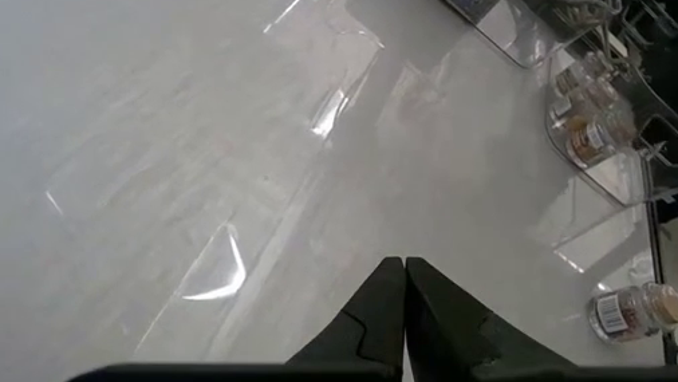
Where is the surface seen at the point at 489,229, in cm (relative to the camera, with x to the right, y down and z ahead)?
(12.0, 3.1, 33.8)

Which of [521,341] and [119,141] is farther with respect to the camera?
[119,141]

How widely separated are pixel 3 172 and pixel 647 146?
56.0cm

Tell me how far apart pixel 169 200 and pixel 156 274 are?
0.039 metres

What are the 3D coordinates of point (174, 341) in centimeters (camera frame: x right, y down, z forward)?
(-7.4, 6.8, 20.0)

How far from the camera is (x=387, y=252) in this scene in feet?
0.919

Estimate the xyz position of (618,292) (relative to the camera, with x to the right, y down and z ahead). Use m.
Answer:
(0.233, 0.085, 0.342)

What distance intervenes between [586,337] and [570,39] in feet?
1.377

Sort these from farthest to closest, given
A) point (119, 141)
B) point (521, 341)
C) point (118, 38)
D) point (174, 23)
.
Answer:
point (174, 23)
point (118, 38)
point (119, 141)
point (521, 341)

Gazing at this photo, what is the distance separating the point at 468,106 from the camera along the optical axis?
40.0cm

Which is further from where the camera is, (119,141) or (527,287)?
(527,287)

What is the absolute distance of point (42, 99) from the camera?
0.724ft

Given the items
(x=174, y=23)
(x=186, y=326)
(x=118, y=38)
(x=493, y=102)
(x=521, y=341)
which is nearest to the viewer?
(x=521, y=341)

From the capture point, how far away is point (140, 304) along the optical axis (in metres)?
0.200

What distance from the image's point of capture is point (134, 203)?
219 mm

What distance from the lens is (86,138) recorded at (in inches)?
8.74

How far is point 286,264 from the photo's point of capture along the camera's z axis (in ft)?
0.796

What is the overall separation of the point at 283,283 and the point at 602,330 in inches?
10.99

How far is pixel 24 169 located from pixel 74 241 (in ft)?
0.131

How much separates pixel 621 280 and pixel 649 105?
18.2 cm

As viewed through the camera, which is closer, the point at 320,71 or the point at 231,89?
the point at 231,89

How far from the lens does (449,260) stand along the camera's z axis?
0.994ft

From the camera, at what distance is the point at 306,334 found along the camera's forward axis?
0.754 feet
